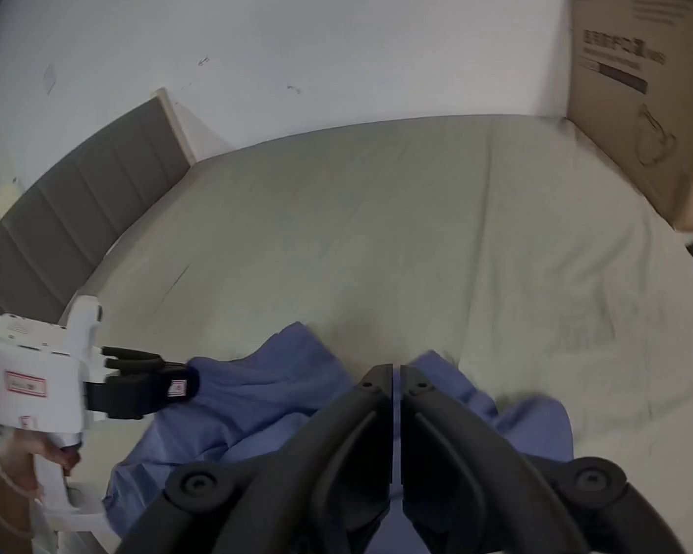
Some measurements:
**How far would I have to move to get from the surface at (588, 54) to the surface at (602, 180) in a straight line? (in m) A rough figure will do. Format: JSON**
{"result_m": 0.43}

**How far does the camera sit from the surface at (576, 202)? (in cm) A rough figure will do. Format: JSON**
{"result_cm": 35}

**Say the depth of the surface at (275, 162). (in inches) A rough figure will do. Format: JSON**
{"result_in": 29}

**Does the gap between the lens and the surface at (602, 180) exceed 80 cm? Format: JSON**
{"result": false}

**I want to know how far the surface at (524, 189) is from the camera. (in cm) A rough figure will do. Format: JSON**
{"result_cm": 41}

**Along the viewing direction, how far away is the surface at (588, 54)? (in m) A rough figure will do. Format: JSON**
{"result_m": 0.38}

